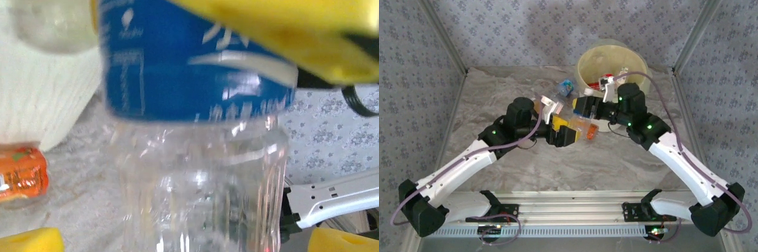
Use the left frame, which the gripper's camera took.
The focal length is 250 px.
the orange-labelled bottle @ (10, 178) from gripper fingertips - 0.267m
